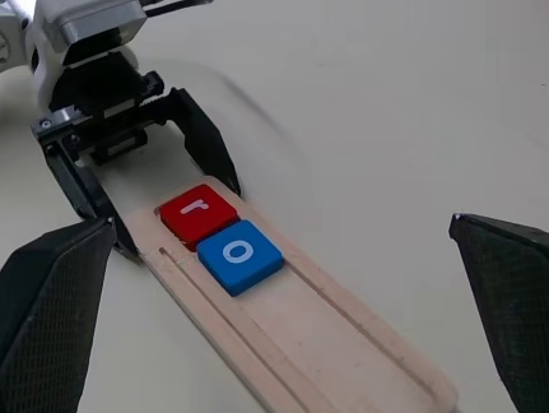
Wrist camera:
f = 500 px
Which is further off, the point at (251, 409) or the point at (543, 179)?
=> The point at (543, 179).
Measure the straight-line distance from the point at (65, 145) to the point at (251, 409). Report lengths in mm.
=> 158 mm.
Tell me which of the point at (138, 115) and the point at (222, 274) is more distant from the lens.
=> The point at (138, 115).
i need the depth for the point at (307, 198)
Report lengths in mm.
=> 278 mm.
